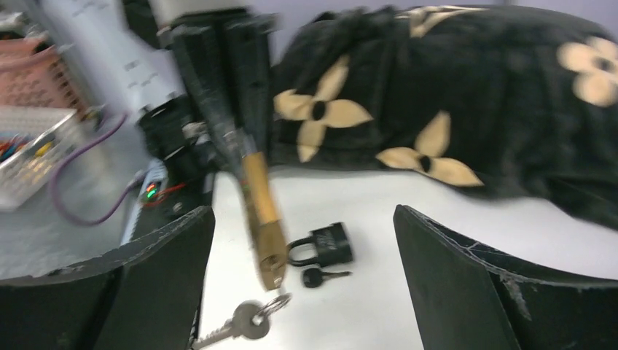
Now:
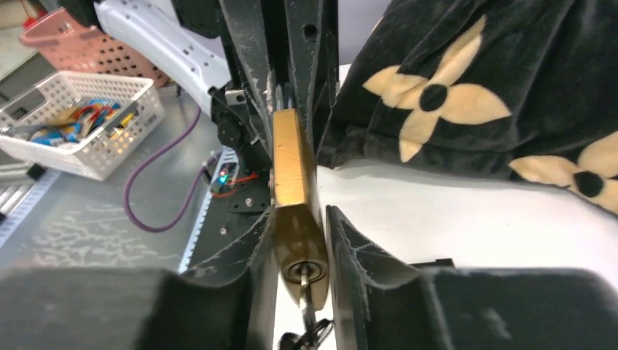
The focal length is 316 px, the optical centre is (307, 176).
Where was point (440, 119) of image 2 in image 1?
[325, 126]
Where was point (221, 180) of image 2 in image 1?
[149, 193]
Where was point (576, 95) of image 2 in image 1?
[405, 103]
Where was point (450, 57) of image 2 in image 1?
[326, 81]
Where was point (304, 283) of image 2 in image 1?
moved
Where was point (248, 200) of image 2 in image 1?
[176, 205]
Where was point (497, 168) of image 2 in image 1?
[370, 160]
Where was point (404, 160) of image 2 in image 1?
[303, 160]
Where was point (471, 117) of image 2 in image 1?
[346, 123]
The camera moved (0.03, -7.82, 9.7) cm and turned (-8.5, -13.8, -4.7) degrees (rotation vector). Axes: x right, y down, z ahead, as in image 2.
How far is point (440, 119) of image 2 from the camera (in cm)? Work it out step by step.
Match in image 1: (325, 126)
Lens distortion: small
Corrected for the turn = (325, 126) rotated by (8.5, 13.8, 4.7) degrees = (413, 78)
Parallax in y = 78 − 119 = -41 px
Pixels from centre = 78 − 176 = -98 px
Depth = (focal length × move down − pixels from centre × move ahead) / parallax = (316 × (-7.82) − (-98) × 9.7) / (-41) = (-2471.12 − (-950.6)) / (-41) = -1520.52 / (-41) = 37.1 cm
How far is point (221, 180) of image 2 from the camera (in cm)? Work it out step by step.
Match in image 1: (149, 193)
Lens distortion: small
Corrected for the turn = (149, 193) rotated by (8.5, 13.8, 4.7) degrees = (236, 137)
Parallax in y = 137 − 180 = -43 px
Pixels from centre = 137 − 176 = -39 px
Depth = (focal length × move down − pixels from centre × move ahead) / parallax = (316 × (-7.82) − (-39) × 9.7) / (-43) = (-2471.12 − (-378.3)) / (-43) = -2092.82 / (-43) = 48.7 cm
